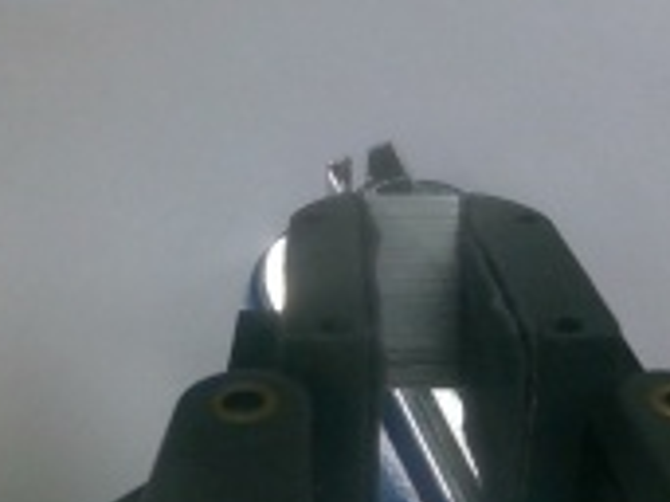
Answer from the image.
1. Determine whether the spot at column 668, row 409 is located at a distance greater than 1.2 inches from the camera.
Yes.
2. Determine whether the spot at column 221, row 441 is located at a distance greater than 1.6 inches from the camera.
Yes.
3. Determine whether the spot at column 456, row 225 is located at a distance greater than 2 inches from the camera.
Yes.
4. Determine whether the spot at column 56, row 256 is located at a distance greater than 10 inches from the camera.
No.
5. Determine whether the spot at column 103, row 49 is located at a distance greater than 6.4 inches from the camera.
Yes.
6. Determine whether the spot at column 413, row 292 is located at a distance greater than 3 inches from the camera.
Yes.
